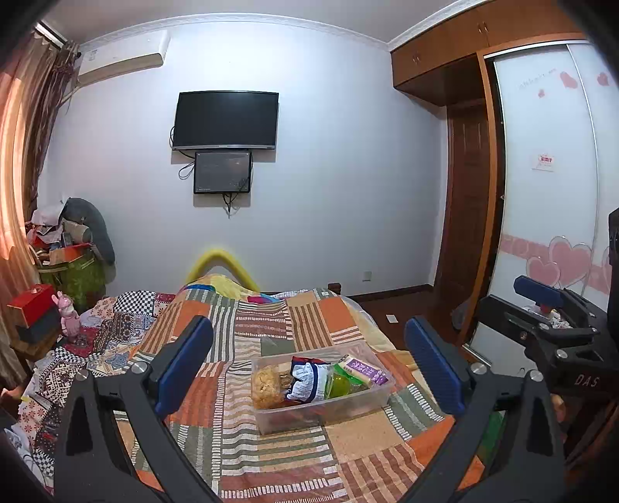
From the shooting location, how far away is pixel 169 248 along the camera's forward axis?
1.508 metres

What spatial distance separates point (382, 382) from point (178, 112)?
1.781m

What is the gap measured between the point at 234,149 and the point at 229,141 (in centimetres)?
6.6

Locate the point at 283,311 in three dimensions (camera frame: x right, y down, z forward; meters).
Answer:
(-0.101, 0.231, 0.873)

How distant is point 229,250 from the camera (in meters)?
1.660

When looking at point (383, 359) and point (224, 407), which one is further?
point (383, 359)

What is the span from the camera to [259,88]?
55.84 inches

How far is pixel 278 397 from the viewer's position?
1.069 feet

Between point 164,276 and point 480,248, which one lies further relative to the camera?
point 480,248

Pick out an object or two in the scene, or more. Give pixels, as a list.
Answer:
- wooden wardrobe (541, 174)

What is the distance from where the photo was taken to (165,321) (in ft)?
2.300

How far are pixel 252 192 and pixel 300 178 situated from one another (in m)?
0.365

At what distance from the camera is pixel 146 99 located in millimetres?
1165

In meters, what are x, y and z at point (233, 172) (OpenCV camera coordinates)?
(-0.511, -0.519, 1.467)

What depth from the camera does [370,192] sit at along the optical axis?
6.226 ft

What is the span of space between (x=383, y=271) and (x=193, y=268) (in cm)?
164.2

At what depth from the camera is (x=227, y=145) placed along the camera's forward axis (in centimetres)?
140.7

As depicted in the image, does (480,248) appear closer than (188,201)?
No
